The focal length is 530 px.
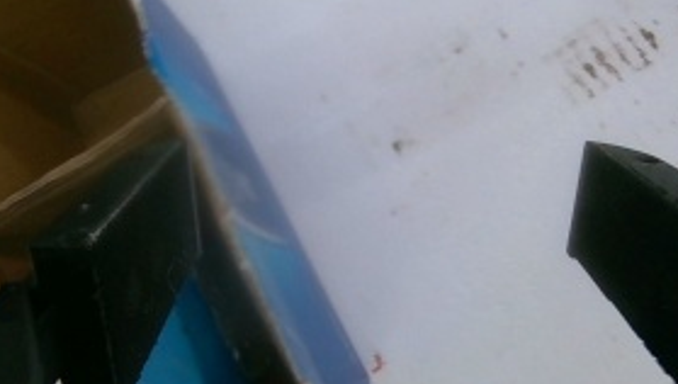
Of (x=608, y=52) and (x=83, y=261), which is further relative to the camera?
(x=608, y=52)

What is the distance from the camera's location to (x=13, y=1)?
22.8 cm

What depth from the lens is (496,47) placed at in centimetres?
34.0

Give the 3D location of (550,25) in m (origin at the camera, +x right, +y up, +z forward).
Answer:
(0.139, 0.110, 0.340)

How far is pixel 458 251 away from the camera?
13.08 inches

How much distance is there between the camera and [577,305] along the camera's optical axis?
0.328 metres

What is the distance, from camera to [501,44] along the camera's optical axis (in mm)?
340

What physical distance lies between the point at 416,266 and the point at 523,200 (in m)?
0.079

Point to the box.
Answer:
(268, 227)

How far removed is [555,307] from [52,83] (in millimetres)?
333

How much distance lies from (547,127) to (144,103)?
263mm

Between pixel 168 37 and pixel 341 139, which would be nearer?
pixel 168 37

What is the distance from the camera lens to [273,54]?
345mm

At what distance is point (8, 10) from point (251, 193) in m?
0.140

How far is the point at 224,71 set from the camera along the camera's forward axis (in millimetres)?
345

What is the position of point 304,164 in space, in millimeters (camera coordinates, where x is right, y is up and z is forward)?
(-22, 18, 339)

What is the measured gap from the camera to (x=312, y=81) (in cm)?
34.3

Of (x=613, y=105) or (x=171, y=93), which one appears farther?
(x=613, y=105)
